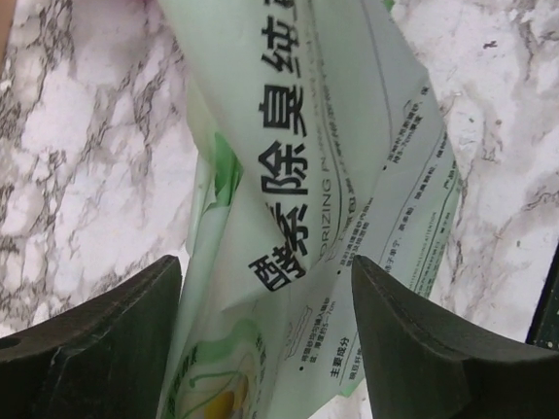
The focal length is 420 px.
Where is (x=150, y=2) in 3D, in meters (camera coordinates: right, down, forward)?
(-0.086, -0.138, 0.280)

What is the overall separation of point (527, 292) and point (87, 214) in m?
0.315

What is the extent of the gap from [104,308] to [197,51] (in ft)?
0.204

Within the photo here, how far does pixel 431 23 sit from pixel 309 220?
23.7cm

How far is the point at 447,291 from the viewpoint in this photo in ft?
0.976

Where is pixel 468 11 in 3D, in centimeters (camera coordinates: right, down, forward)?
(13.0, -13.7, 28.6)

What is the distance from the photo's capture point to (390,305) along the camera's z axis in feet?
0.321

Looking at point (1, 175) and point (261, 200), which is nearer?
point (261, 200)

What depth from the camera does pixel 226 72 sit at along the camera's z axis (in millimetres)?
97

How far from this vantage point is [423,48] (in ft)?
0.940

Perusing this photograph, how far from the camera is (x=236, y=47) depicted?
9.5 centimetres

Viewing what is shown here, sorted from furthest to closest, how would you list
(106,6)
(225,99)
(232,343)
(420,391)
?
(106,6)
(232,343)
(225,99)
(420,391)

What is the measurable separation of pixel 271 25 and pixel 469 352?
0.079 m

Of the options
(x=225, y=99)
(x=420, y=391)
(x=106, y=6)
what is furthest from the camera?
(x=106, y=6)

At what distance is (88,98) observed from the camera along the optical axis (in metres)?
0.282

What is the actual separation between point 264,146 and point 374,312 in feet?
0.173

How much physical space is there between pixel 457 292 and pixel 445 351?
25.4 cm

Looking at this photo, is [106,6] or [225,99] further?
[106,6]

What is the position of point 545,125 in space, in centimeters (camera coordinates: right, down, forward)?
(18.8, -5.9, 29.2)

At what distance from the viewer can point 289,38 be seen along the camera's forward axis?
0.101 meters

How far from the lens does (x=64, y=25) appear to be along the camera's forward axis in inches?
10.99

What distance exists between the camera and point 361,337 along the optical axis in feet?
0.430

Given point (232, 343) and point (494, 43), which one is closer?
point (232, 343)
